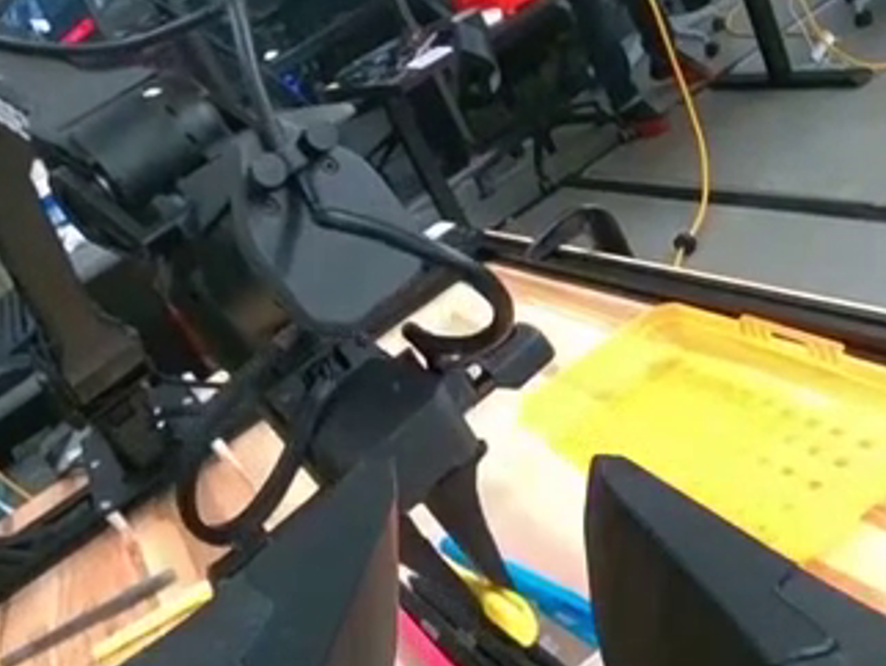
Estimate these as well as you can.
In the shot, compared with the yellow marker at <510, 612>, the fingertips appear higher.
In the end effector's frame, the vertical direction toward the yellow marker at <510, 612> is down.
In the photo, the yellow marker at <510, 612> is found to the right of the gripper.
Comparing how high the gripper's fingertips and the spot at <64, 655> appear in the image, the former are higher.
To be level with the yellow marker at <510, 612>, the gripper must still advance 9 inches.
